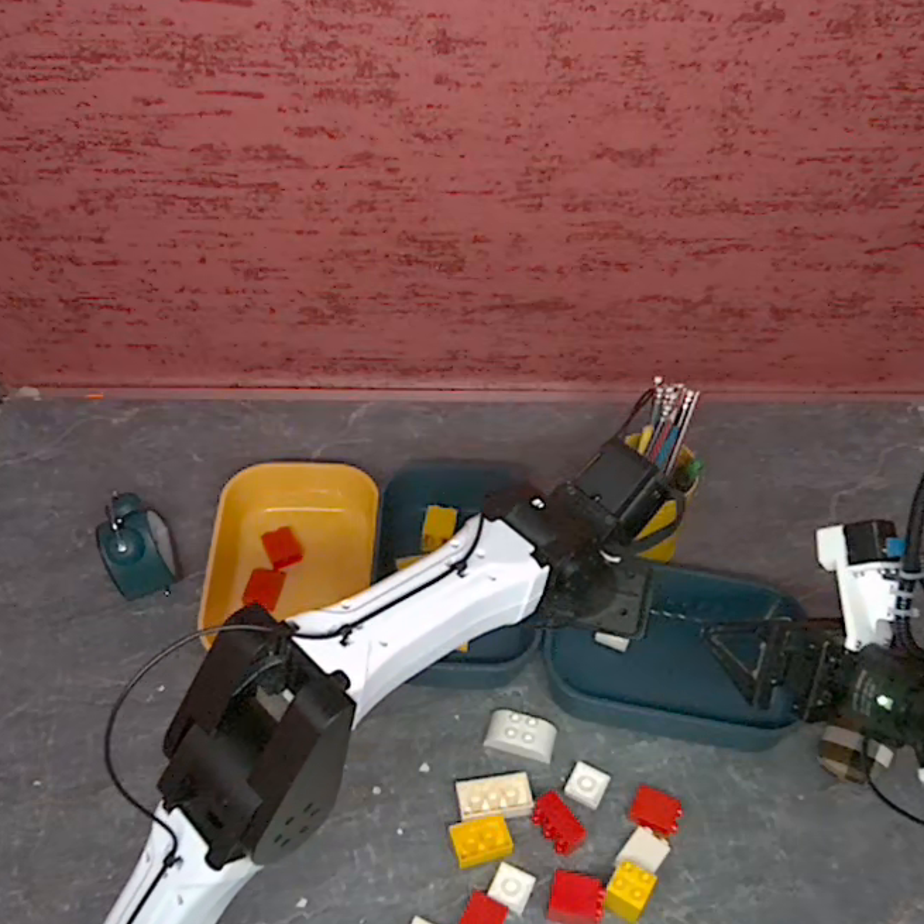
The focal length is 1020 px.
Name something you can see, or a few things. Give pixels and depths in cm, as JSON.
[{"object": "white curved lego", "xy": [509, 730], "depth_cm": 94.4}, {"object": "red lego", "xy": [480, 921], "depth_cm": 84.0}, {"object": "red lego", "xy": [572, 897], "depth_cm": 86.1}, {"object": "small teal bottle", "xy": [136, 546], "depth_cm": 99.8}, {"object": "small white lego", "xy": [584, 782], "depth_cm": 92.7}, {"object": "white lego", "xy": [645, 847], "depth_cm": 88.3}]
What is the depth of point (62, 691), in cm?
98.6
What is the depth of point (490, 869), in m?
0.87
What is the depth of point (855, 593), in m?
0.73
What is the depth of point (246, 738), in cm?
58.3
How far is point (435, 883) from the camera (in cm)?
87.3
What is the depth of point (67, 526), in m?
1.12
